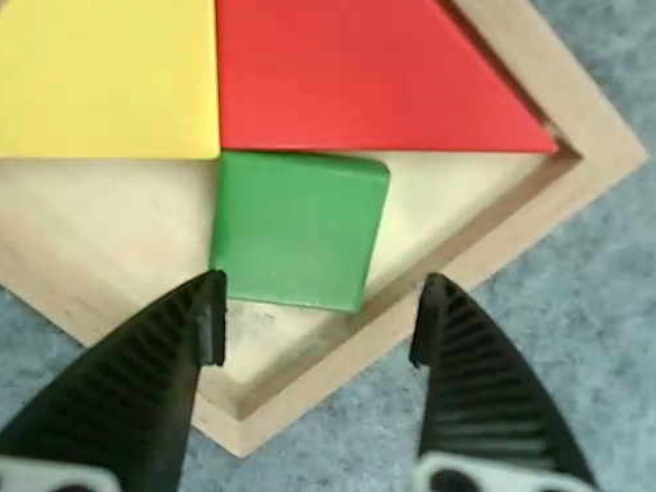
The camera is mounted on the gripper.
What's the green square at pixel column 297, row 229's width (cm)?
About 3.5 centimetres
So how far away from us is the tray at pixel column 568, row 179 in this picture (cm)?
About 12.1 centimetres
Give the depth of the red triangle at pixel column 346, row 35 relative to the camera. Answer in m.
About 0.111 metres
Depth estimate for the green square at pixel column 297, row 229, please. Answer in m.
About 0.126 metres
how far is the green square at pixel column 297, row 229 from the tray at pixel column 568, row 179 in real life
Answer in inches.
About 2.2 inches
